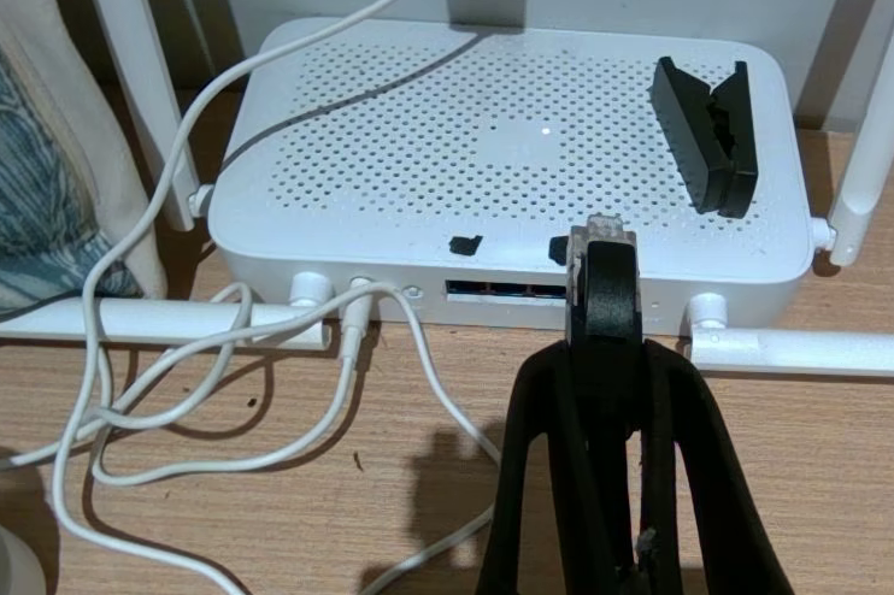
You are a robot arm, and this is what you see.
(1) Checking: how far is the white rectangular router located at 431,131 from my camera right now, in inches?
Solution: 10.8 inches or so.
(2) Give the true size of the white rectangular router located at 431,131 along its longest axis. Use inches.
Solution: I make the white rectangular router located at 431,131 about 7.8 inches.
